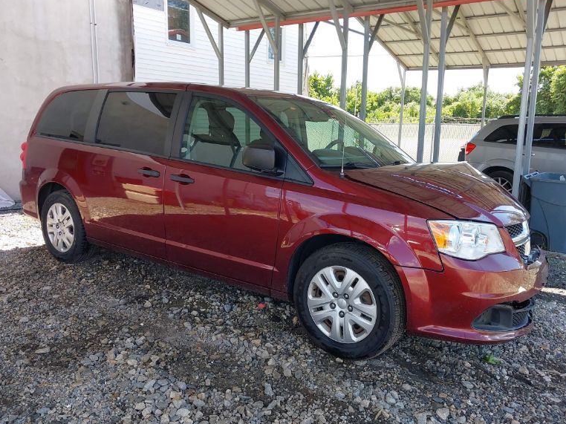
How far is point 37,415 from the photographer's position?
2508mm

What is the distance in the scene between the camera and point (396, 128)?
18634 mm

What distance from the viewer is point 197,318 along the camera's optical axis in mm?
3730

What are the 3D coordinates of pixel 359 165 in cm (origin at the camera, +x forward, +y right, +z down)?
(348, 58, -35)

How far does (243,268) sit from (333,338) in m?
0.85

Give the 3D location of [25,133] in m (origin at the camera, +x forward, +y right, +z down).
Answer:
(8.66, -4.78, -1.46)

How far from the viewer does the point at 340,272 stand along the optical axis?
120 inches

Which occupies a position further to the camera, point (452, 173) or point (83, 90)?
point (83, 90)

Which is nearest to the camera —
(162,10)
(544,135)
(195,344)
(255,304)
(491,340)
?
(491,340)

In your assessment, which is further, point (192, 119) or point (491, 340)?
point (192, 119)

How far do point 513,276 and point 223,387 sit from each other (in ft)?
6.25

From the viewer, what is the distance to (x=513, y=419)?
2591mm

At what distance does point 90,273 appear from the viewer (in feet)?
15.2

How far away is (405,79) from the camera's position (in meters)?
15.3

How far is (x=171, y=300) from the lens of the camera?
13.3 feet

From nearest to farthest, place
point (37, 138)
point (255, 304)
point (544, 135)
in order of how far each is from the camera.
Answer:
1. point (255, 304)
2. point (37, 138)
3. point (544, 135)

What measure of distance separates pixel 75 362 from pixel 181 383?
0.77m

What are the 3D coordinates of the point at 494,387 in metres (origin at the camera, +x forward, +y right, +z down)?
(2.90, 1.33, 1.11)

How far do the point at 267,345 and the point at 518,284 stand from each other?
5.66ft

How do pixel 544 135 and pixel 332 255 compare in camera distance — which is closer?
pixel 332 255

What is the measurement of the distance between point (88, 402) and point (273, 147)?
1.96 m

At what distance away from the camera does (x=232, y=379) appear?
2913 mm

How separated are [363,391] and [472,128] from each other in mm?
15499
